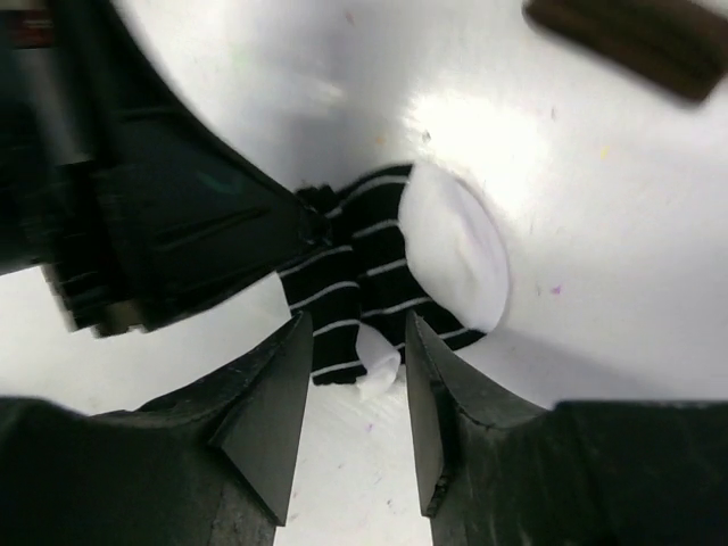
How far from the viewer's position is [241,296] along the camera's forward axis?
0.240 m

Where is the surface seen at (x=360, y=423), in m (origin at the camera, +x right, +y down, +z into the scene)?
(-0.007, 0.075, 0.218)

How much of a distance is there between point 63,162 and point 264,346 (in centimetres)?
6.8

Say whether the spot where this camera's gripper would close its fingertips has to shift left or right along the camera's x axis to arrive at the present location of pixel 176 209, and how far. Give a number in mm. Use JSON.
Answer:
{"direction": "left", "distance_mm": 55}

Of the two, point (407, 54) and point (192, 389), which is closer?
point (192, 389)

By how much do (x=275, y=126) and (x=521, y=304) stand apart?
0.462ft

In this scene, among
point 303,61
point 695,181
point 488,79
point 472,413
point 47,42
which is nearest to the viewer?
point 472,413

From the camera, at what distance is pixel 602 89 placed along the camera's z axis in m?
0.156

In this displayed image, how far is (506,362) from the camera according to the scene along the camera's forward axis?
183 mm

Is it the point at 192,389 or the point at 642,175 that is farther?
the point at 642,175

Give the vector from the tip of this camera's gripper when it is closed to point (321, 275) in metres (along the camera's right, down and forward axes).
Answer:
(-0.017, -0.016, 0.041)

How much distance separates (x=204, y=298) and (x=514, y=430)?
0.124 m

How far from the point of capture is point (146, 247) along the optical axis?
12.7 cm

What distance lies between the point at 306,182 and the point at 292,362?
4.70 inches

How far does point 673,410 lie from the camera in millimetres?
35

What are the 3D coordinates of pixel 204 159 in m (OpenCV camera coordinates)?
(-0.053, -0.035, 0.141)

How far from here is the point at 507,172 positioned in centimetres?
17.4

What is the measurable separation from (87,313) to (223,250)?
4.5 centimetres

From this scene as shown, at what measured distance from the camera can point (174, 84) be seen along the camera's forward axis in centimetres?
24.2

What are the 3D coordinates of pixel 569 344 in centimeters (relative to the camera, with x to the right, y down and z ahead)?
(7.6, 2.8, 17.2)

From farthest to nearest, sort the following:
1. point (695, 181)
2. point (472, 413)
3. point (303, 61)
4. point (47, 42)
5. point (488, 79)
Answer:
point (303, 61), point (488, 79), point (695, 181), point (47, 42), point (472, 413)

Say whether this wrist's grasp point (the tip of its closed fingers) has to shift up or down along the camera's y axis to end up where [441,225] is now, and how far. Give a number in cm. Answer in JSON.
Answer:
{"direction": "up", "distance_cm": 3.6}

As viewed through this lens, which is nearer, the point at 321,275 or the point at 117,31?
the point at 117,31

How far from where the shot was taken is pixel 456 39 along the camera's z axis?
17.6 cm

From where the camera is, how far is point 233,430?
0.221 ft

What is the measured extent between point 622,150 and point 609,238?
31 millimetres

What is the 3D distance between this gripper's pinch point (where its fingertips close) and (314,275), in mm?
49
